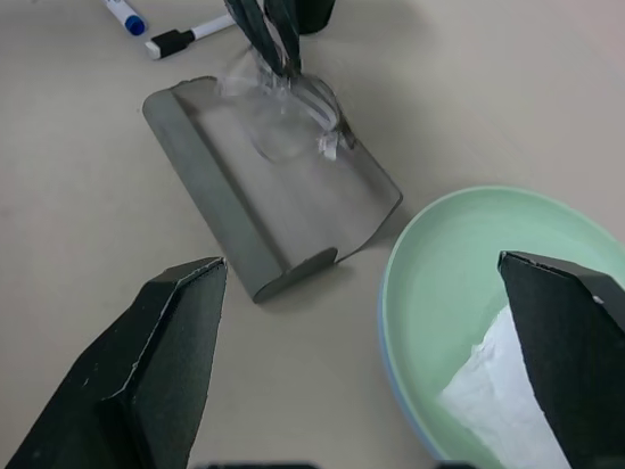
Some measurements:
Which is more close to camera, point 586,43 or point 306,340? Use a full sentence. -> Comparing point 586,43 and point 306,340, the smaller distance from the camera belongs to point 306,340.
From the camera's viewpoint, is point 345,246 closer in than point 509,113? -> yes
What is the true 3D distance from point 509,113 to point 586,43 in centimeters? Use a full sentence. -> Measured in 3D, the distance from point 509,113 to point 586,43 is 15.2 centimeters.
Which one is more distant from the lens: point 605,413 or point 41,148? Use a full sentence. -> Of point 605,413 and point 41,148, the more remote from the camera is point 41,148.
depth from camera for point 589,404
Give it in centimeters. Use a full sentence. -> The picture puts point 589,404 at a depth of 7.3 centimeters.
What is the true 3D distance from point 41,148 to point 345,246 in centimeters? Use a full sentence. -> Point 41,148 and point 345,246 are 19.5 centimeters apart.
